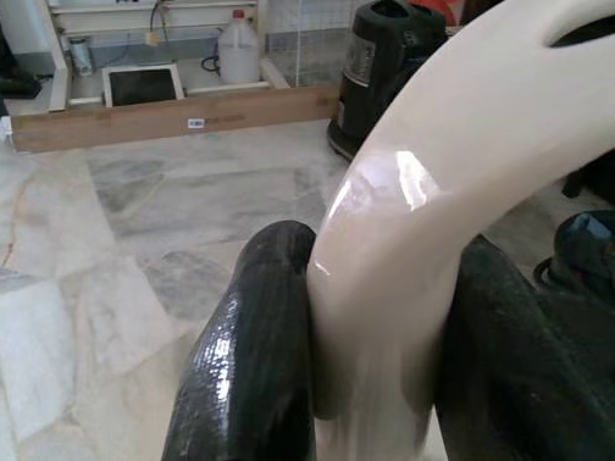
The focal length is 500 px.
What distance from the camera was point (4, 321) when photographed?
0.957m

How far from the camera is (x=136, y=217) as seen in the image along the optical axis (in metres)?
1.227

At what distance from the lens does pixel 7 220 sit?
1198 millimetres

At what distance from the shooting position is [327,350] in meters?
0.070

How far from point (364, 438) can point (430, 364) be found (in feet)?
0.061

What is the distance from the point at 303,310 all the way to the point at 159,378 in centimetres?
88.6

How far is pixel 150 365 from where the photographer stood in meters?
0.896

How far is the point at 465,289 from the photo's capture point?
68mm

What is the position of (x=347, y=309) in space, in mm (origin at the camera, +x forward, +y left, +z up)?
(65, -5, -10)

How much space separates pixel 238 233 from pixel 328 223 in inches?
44.85

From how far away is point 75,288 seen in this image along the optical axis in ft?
3.390

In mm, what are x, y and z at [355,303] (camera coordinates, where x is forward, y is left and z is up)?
(64, -6, -9)

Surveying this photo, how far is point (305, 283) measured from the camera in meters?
0.071

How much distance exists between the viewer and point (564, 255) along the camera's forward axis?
33.67 inches

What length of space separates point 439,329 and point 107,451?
2.795 feet

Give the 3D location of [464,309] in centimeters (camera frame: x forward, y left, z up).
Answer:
(6.7, -2.1, -1.1)
